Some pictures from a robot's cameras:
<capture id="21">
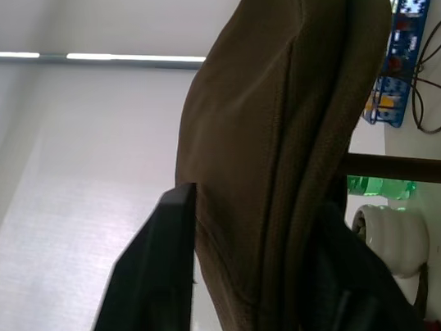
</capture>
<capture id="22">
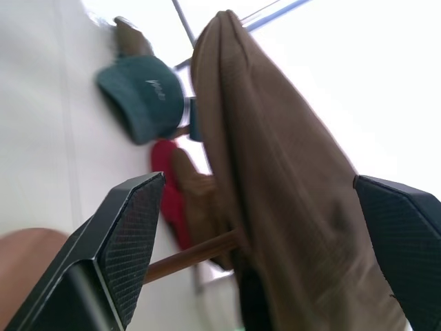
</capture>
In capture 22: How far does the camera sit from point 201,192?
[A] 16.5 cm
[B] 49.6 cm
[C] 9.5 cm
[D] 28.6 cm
B
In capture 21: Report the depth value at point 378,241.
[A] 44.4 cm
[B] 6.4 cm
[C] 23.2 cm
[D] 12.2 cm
A
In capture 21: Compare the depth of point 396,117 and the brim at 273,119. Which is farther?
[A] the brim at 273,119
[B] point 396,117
B
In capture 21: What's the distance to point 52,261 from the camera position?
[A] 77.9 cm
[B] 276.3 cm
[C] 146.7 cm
A
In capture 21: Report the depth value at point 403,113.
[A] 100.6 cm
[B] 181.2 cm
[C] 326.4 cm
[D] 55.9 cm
D
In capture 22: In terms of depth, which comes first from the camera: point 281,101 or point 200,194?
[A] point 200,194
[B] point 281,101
B
